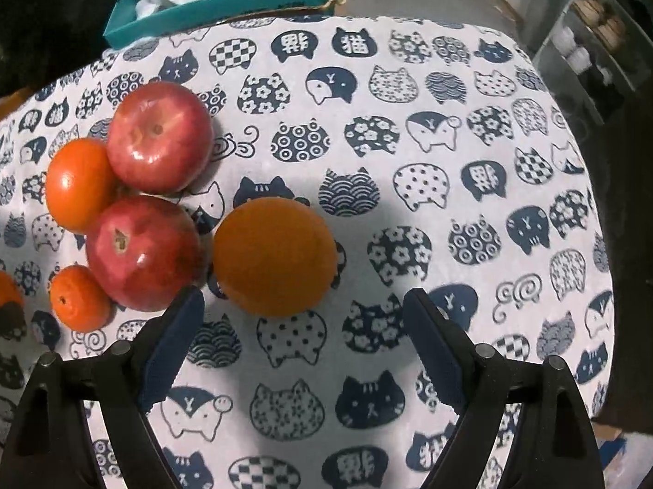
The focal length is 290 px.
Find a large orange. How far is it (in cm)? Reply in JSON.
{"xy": [275, 257], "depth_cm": 12.5}
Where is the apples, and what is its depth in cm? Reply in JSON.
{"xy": [144, 252], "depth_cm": 12.0}
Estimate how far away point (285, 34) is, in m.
0.206
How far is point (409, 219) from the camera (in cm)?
17.6
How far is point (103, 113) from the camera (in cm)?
20.4
